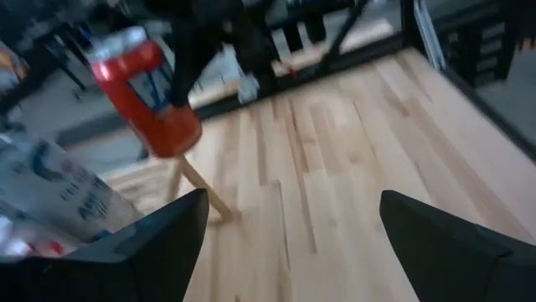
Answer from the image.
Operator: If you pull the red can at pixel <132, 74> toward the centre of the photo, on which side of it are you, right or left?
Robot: Right
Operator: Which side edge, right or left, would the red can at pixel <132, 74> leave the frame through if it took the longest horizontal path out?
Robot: Right
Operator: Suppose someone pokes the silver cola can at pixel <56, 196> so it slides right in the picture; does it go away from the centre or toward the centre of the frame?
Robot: Toward the centre
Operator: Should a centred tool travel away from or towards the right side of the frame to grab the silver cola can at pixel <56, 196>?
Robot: Away from
